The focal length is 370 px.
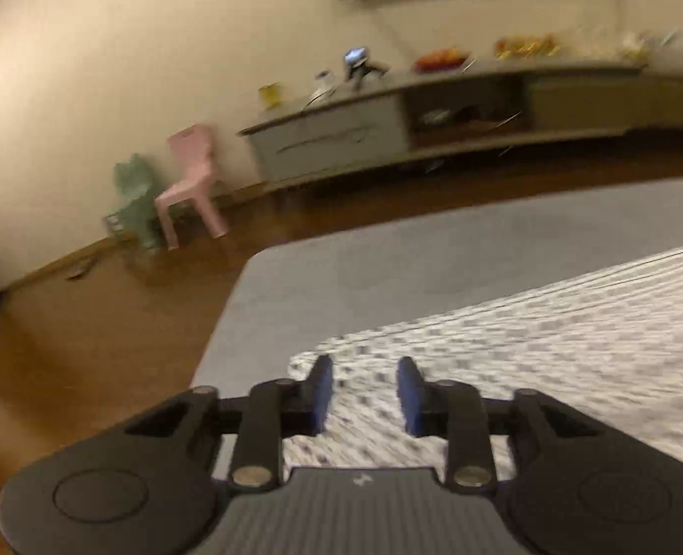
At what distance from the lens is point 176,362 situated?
1.143 m

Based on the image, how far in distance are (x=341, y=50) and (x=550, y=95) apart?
0.893m

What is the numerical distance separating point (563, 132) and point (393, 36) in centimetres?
81.2

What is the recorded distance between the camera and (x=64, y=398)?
46.85 inches

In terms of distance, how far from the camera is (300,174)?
1500 millimetres

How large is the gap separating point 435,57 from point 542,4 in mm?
591

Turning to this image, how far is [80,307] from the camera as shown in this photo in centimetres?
176.5

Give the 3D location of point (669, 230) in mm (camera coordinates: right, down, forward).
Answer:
(333, -51, 268)

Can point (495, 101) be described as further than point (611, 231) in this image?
Yes

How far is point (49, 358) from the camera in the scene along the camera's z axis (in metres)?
1.473

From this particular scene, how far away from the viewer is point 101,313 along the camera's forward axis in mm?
1602

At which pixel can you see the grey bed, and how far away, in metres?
[411, 242], 0.384 metres

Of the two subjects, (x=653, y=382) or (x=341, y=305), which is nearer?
(x=653, y=382)

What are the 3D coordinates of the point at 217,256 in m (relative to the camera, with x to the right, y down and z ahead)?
(-0.557, -0.096, 1.604)

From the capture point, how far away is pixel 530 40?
4.043 ft

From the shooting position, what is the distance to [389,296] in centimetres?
33.2

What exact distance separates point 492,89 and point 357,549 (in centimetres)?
162.0

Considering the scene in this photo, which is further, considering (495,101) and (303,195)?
(303,195)
